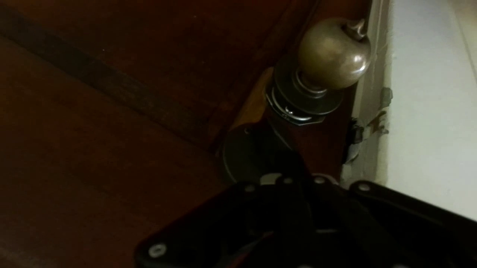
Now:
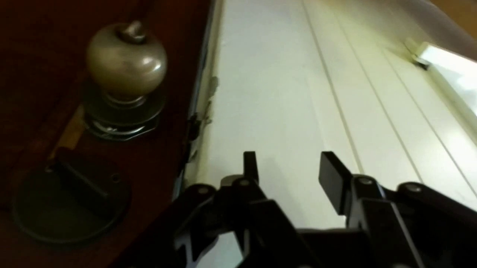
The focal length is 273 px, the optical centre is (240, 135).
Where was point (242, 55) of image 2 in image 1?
[412, 72]
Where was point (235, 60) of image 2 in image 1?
[406, 75]
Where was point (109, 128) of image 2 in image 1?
[287, 110]
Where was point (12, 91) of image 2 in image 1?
[209, 55]
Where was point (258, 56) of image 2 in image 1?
[426, 77]
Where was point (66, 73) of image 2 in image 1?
[246, 50]
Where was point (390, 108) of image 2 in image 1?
out of view
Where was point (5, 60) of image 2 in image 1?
[205, 27]
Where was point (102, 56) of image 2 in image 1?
[324, 45]
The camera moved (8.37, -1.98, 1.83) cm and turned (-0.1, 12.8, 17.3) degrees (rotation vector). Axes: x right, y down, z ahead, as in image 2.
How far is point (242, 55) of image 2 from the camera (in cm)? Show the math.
In image 1: (412, 72)
Lens distortion: small
Without the rotation = (412, 72) rotated by (0.1, -12.8, -17.3) degrees = (314, 42)
Shift in x = 314 - 242 = 72 px
Pixels from centre = 314 - 240 = 74 px
Depth = (focal length · move right - pixels from centre · move ahead) / shift = (273 · 8.37 - 74 · 1.83) / 72 = (2285.01 - 135.42) / 72 = 2149.59 / 72 = 29.9 cm
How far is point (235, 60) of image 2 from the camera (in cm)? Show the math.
In image 1: (406, 75)
Lens distortion: small
Without the rotation = (406, 75) rotated by (0.1, -12.8, -17.3) degrees = (310, 46)
Shift in x = 310 - 235 = 75 px
Pixels from centre = 310 - 240 = 70 px
Depth = (focal length · move right - pixels from centre · move ahead) / shift = (273 · 8.37 - 70 · 1.83) / 75 = (2285.01 - 128.1) / 75 = 2156.91 / 75 = 28.8 cm
